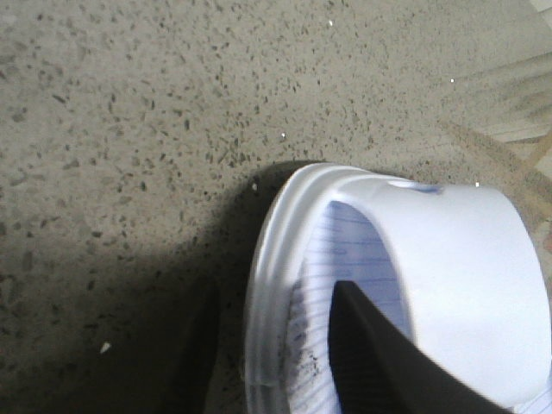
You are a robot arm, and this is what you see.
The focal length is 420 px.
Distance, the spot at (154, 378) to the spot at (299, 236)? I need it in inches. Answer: Just about 2.4 inches.
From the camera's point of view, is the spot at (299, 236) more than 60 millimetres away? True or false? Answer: true
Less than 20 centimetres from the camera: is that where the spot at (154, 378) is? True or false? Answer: true
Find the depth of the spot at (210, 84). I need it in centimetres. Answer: It's 13.8 centimetres away.
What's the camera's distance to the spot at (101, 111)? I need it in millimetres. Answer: Maybe 110 millimetres.
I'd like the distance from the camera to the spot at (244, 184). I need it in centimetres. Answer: Estimated at 14.4 centimetres.
